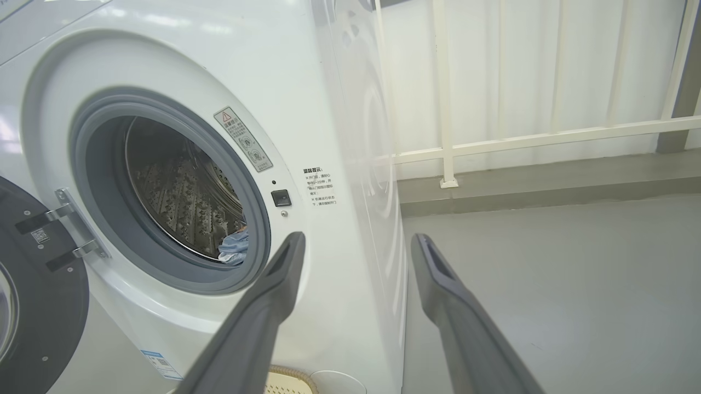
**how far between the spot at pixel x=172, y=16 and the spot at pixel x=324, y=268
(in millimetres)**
318

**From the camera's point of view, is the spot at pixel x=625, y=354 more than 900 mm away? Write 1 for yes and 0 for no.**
0

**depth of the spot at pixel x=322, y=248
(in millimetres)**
333

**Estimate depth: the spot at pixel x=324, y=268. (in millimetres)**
347

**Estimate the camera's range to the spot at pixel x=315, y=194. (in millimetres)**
301

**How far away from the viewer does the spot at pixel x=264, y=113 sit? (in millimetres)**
271

